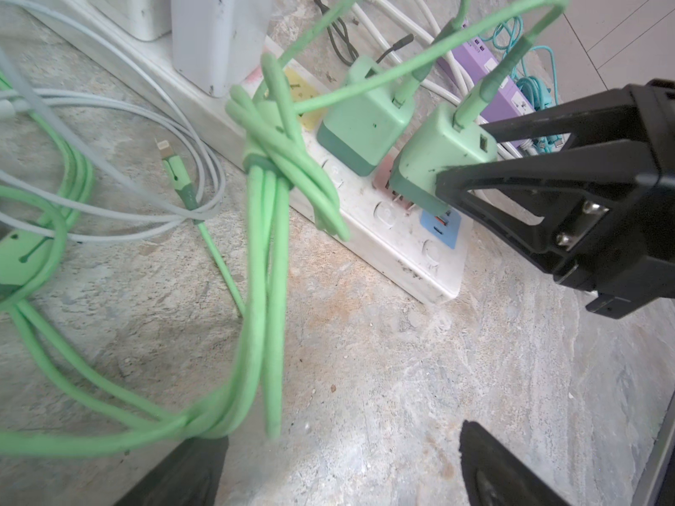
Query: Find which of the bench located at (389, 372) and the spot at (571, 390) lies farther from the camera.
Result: The spot at (571, 390).
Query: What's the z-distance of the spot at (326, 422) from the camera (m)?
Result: 0.156 metres.
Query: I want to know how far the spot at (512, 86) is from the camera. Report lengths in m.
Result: 0.363 metres.
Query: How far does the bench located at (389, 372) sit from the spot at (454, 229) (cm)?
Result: 11.0 centimetres.
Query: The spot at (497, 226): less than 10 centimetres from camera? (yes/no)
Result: No.
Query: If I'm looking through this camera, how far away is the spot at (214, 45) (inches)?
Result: 5.5 inches.
